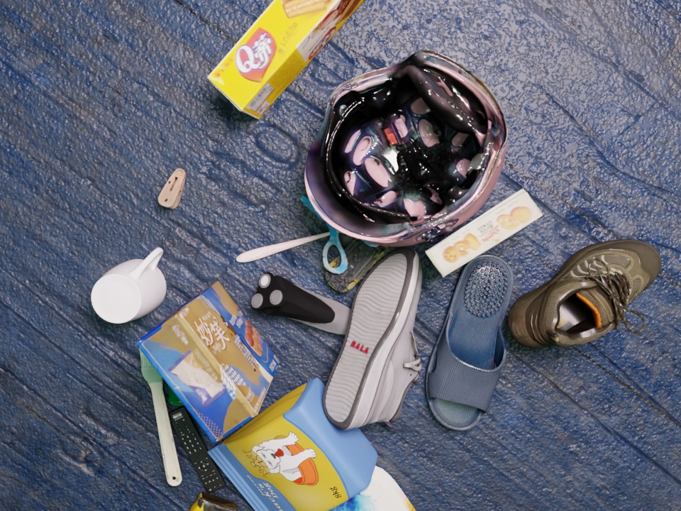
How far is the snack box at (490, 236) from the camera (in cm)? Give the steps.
Opposite edges: (433, 265), (533, 201)
Actual size across the view ≈ 15.6 cm
Size in the image = √((533 − 433)² + (265 − 201)²) = 119 px
Focal length ≈ 650 px
Distance from the camera = focal length × actual size ÷ size in the image = 650 × 15.6 ÷ 119 = 85.2 cm
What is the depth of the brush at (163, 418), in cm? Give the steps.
Opposite edges: (142, 352), (173, 486)
Actual size across the view ≈ 20.3 cm
Size in the image = √((173 − 142)² + (486 − 352)²) = 138 px
Distance from the camera = focal length × actual size ÷ size in the image = 650 × 20.3 ÷ 138 = 95.6 cm
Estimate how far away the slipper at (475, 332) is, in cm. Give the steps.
Opposite edges: (500, 258), (444, 427)
Actual size across the view ≈ 24.9 cm
Size in the image = √((500 − 444)² + (427 − 258)²) = 178 px
Distance from the camera = focal length × actual size ÷ size in the image = 650 × 24.9 ÷ 178 = 90.9 cm
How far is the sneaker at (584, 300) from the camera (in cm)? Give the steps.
Opposite edges: (512, 306), (657, 277)
Actual size across the view ≈ 19.3 cm
Size in the image = √((657 − 512)² + (306 − 277)²) = 148 px
Distance from the camera = focal length × actual size ÷ size in the image = 650 × 19.3 ÷ 148 = 84.8 cm
